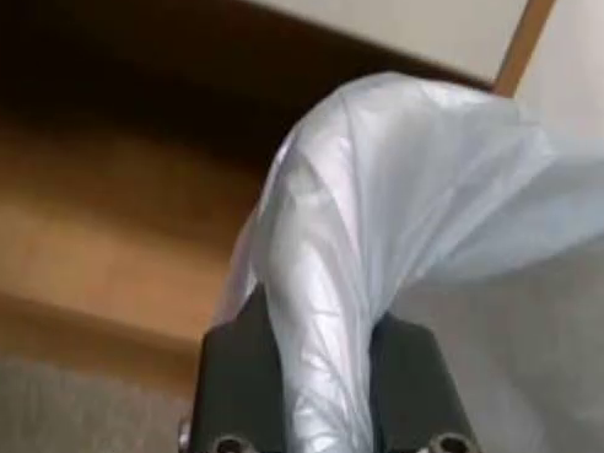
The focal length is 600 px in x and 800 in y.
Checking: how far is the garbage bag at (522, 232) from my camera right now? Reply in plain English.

The range from the camera to the garbage bag at (522, 232) is 6.0 inches.

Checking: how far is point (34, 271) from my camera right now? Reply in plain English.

The range from the camera to point (34, 271) is 18.1 inches.

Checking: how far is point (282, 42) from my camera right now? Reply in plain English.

The range from the camera to point (282, 42) is 25.8 inches.

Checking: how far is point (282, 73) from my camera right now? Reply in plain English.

The range from the camera to point (282, 73) is 26.6 inches.

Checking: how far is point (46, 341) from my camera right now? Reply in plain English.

The range from the camera to point (46, 341) is 18.5 inches.

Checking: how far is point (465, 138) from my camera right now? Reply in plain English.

The range from the camera to point (465, 138) is 5.5 inches.

